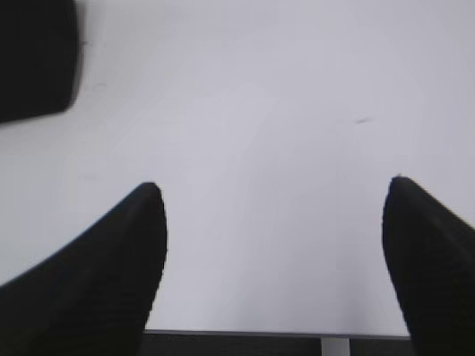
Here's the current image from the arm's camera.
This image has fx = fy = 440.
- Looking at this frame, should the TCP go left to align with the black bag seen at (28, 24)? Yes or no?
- Yes.
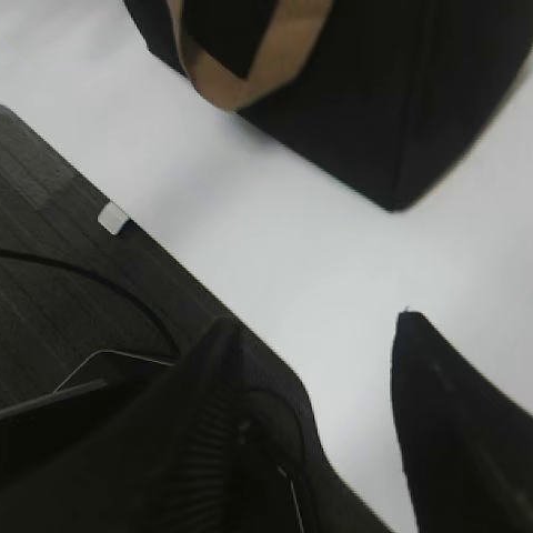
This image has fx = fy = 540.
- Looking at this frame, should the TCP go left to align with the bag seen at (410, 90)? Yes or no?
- No.
